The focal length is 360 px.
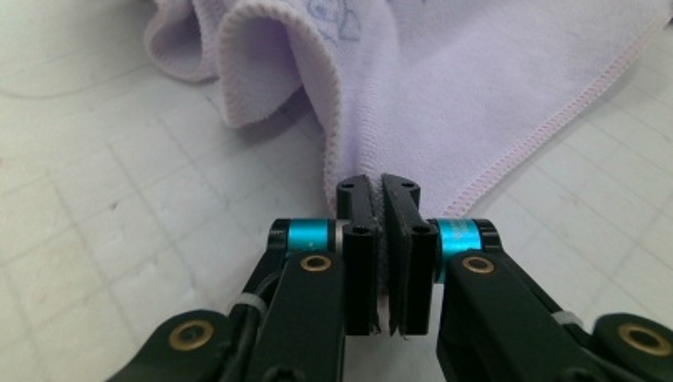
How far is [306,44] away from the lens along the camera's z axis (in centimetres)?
9.5

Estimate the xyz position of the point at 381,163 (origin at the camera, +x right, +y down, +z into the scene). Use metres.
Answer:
(0.014, -0.009, 0.114)

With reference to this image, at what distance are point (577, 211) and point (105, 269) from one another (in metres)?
0.154

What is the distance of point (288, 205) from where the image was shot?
119mm

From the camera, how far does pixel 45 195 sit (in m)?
0.114

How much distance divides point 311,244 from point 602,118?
144mm

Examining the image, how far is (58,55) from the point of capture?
14.8cm

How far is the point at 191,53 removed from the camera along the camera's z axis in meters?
0.149

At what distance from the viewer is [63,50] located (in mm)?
150

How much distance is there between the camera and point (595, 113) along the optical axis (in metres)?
0.152

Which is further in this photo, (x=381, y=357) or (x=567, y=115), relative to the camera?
(x=567, y=115)

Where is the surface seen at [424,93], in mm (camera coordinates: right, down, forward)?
(36, -40, 148)

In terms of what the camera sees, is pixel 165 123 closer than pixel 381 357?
No

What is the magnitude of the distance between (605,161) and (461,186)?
7.0 centimetres

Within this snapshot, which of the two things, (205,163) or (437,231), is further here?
(205,163)

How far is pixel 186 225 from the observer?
0.112 metres

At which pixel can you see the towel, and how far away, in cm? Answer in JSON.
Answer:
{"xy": [451, 90], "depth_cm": 15.2}

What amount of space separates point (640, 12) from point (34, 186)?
0.925ft
